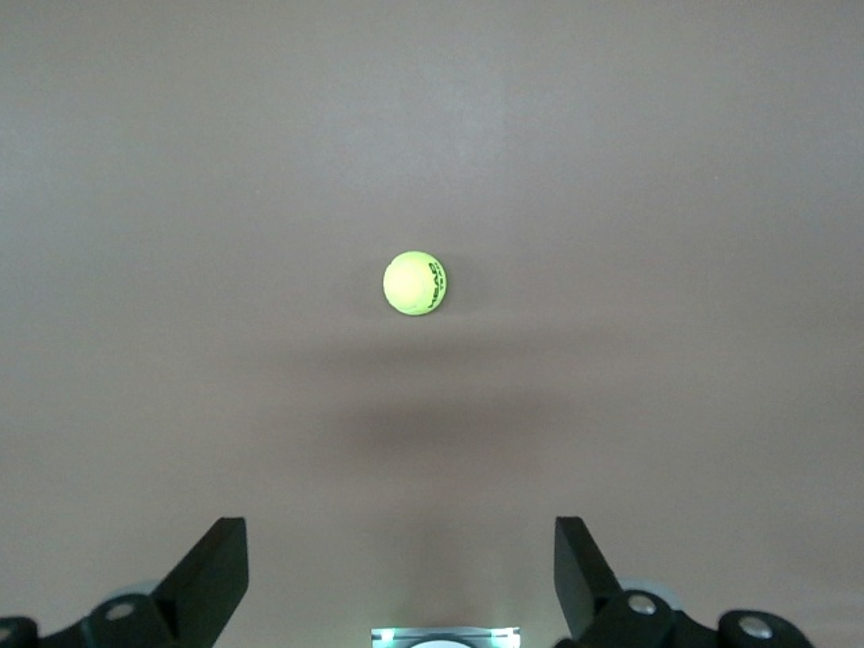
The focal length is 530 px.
### To line the tool tip up with the yellow-green tennis ball, do you move up or down in the image?
Up.

### would 0.2 m of forward travel leave the gripper short of the yellow-green tennis ball
Yes.

